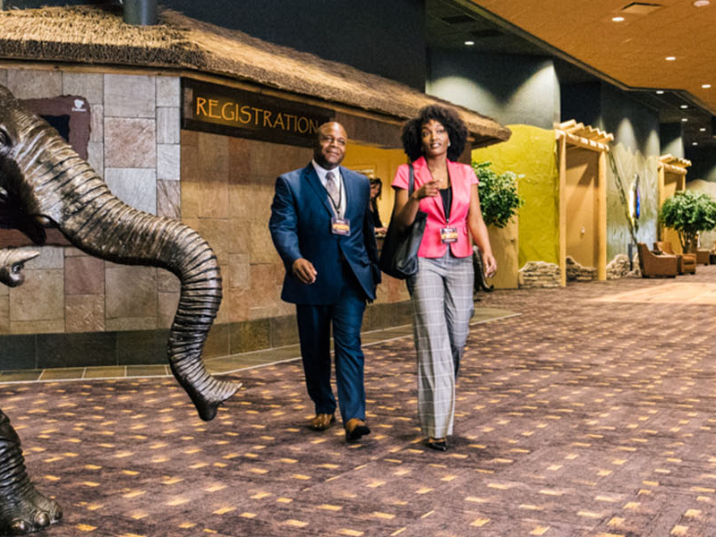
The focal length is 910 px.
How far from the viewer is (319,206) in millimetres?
4245

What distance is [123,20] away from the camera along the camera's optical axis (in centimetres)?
702

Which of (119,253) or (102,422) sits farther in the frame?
(102,422)

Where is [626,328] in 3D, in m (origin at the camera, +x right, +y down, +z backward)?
(2.77, 0.62, -9.34)

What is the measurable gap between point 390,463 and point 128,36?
4.29 metres

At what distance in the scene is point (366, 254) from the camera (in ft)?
14.4

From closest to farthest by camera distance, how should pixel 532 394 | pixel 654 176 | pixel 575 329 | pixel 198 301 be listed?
pixel 198 301 → pixel 532 394 → pixel 575 329 → pixel 654 176

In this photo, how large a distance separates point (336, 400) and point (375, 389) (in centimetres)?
73

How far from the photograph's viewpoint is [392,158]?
1269cm

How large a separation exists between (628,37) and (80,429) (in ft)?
36.5

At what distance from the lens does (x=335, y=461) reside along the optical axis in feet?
12.2

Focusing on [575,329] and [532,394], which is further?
[575,329]

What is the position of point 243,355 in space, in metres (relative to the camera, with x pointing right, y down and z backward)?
(-0.91, 0.70, -7.35)

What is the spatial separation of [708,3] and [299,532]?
1018cm

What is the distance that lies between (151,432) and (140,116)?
316cm

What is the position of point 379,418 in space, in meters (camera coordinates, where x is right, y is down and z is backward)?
(0.11, 0.77, -4.67)

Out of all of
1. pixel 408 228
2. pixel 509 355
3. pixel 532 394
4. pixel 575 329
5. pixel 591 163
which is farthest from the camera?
pixel 591 163

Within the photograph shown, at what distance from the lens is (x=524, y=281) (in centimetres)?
1686

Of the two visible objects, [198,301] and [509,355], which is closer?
[198,301]

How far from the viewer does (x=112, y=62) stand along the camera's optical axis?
6.57 metres

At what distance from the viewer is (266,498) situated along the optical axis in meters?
3.16

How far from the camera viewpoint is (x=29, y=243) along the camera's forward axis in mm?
6582

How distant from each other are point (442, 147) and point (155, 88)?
3461mm
